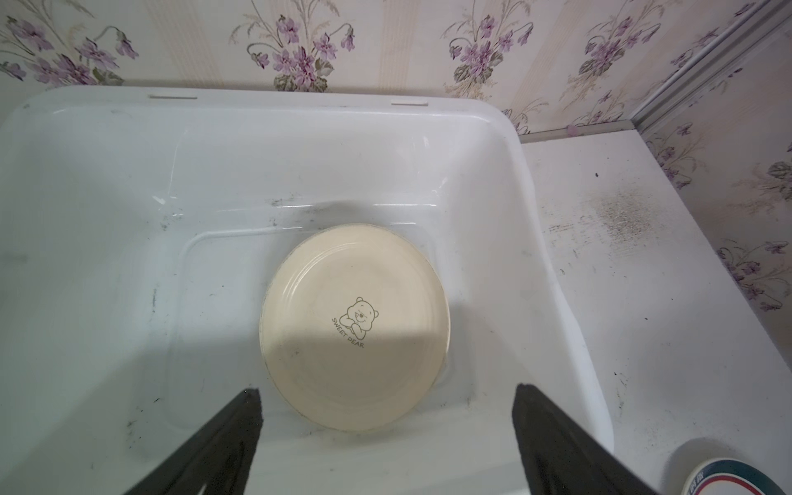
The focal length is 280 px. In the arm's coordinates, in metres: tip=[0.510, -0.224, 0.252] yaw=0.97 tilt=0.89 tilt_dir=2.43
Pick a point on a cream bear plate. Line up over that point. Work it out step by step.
Cream bear plate: pixel (356, 330)
Where the gripper would land: (363, 383)
Gap right in the image ≈ -0.012 m
Gap up in the image ≈ 0.045 m
Image right, in the arm's axes = (cos(yaw), sin(yaw)) = (cos(0.97), sin(0.97)) = (0.565, 0.825)
Image up, in the arm's axes = (-sin(yaw), cos(yaw)) = (-0.825, 0.565)
Move = gap right × image right + gap up × image up = -0.012 × (0.565, 0.825) + 0.045 × (-0.825, 0.565) = (-0.044, 0.016) m
Goal = tip + move = (0.510, -0.224) + (-0.044, 0.016) = (0.466, -0.208) m
Length of the move = √((-0.044)² + 0.016²) = 0.047 m
Lined up to begin with (within 0.02 m)? 0.047 ≥ 0.02, so no
